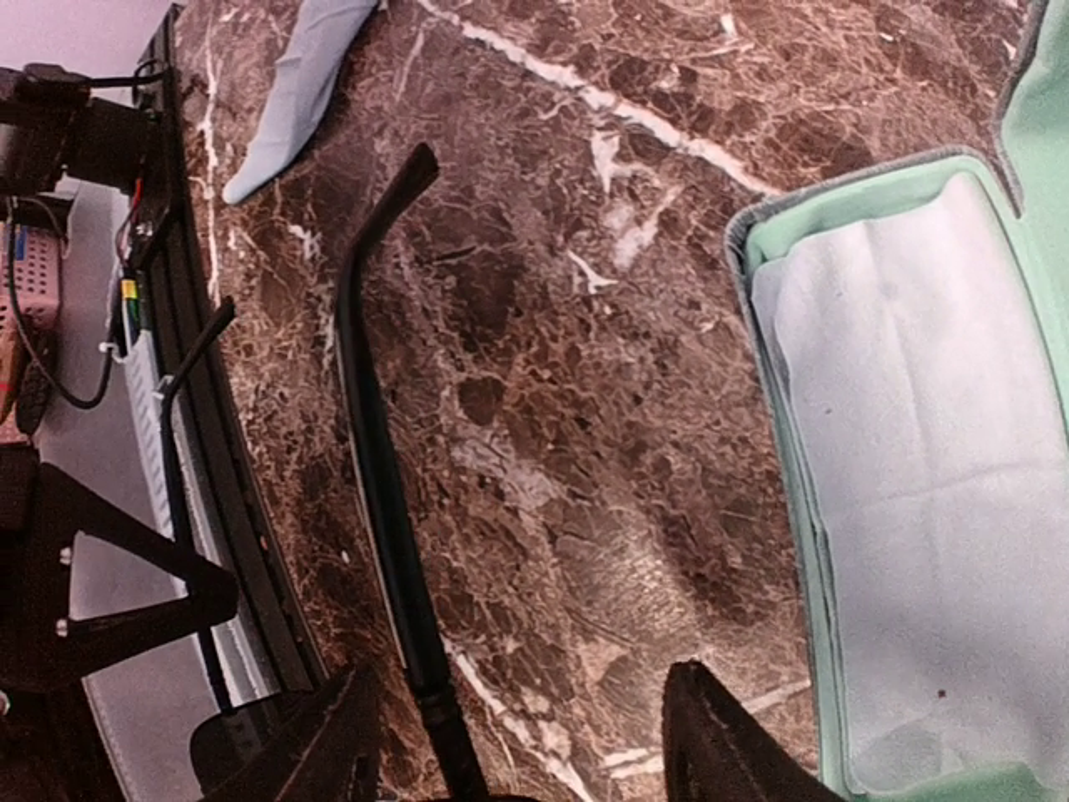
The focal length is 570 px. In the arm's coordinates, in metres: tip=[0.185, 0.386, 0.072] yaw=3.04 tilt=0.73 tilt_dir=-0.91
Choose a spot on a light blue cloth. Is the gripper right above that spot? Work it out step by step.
Light blue cloth: at (328, 25)
Going straight down, the gripper lands at: (641, 605)
Gap right in the picture ≈ -0.129 m
Gap up in the picture ≈ 0.228 m
Picture right, in the arm's axes = (cos(yaw), sin(yaw)) = (cos(3.04), sin(3.04)) = (-0.995, 0.101)
Picture up, in the arm's axes = (-sin(yaw), cos(yaw)) = (-0.101, -0.995)
Move = gap right × picture right + gap up × picture up = -0.129 × (-0.995, 0.101) + 0.228 × (-0.101, -0.995) = (0.105, -0.240) m
New position = tip + move = (0.185, 0.386) + (0.105, -0.240) = (0.290, 0.146) m
Length of the move = √(0.105² + (-0.240)²) = 0.262 m
Lined up (within 0.02 m)? 0.262 ≥ 0.02, so no
